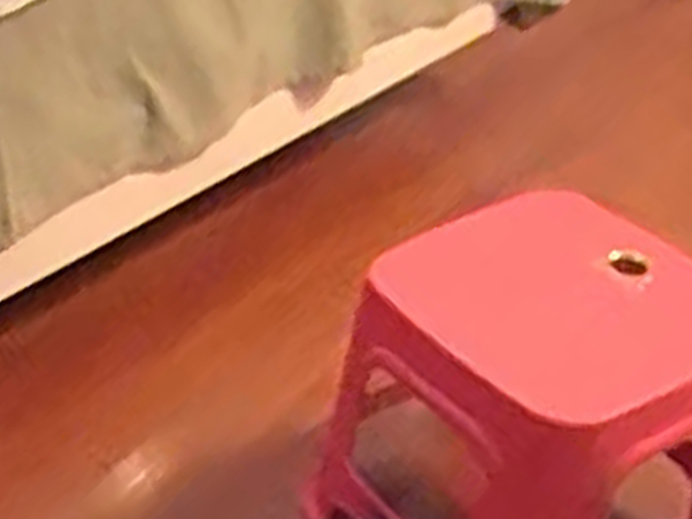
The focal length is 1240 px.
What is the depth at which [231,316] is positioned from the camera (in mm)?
1628

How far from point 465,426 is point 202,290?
788 mm

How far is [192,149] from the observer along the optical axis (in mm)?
1217

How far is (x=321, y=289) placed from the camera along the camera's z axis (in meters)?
1.639

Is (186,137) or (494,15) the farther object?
(494,15)

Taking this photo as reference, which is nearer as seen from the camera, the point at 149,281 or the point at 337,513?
the point at 337,513

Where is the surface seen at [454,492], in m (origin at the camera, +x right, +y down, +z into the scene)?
(0.085, 0.184, 0.983)

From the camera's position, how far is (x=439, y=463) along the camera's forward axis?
3.210ft

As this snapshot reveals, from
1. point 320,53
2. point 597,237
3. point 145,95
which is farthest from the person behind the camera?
point 320,53

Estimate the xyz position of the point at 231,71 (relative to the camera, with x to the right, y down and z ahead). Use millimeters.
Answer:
(-115, -188, 1237)

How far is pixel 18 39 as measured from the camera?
1.025 m

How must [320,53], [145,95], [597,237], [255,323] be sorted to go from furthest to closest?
1. [255,323]
2. [320,53]
3. [145,95]
4. [597,237]

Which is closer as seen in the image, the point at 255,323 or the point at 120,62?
the point at 120,62

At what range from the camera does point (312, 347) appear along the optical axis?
162.8 centimetres

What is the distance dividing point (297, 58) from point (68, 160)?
0.337m

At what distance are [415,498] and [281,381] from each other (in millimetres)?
589

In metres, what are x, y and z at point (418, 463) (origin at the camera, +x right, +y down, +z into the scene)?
(0.058, 0.164, 0.999)

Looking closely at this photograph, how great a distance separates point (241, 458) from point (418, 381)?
34.2 centimetres

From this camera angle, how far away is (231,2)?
1.206 m

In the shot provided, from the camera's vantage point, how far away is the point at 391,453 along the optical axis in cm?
102.0

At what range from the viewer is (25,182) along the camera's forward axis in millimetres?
1049

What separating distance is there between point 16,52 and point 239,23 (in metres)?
0.265

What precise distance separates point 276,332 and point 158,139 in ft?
1.568
